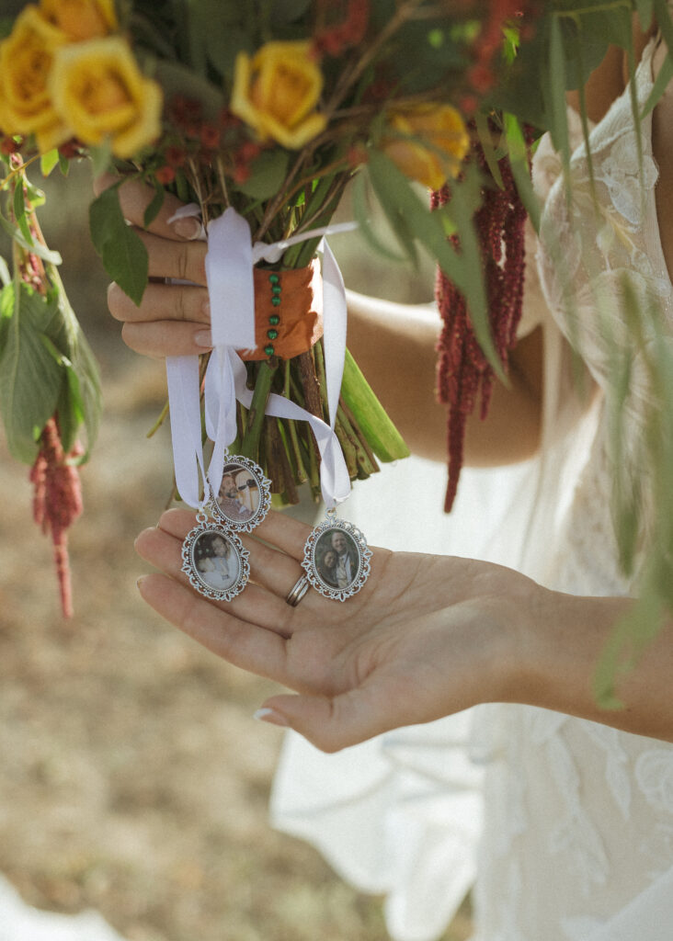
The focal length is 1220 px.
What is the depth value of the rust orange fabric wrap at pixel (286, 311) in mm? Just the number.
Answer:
530
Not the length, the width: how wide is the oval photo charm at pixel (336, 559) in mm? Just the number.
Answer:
33
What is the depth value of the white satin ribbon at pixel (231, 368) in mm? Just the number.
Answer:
540
